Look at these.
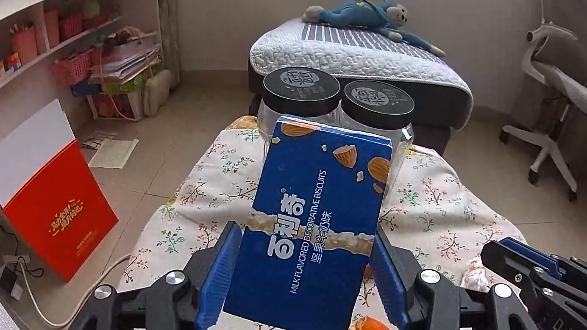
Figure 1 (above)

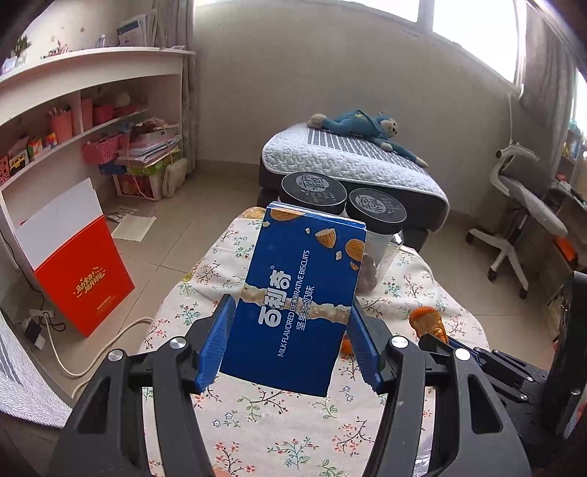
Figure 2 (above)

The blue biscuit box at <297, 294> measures 5.2 cm across.
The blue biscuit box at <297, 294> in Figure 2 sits 10.4 cm from the camera.
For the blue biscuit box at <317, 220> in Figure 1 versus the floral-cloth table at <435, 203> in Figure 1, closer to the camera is the blue biscuit box.
